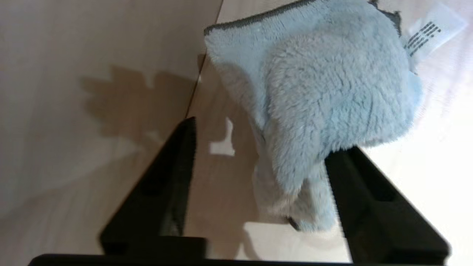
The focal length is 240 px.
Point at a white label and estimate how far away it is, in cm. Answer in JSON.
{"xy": [441, 25], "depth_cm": 17.2}
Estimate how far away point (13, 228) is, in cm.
8.0
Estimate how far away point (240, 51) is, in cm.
11.1
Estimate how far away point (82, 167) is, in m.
0.104
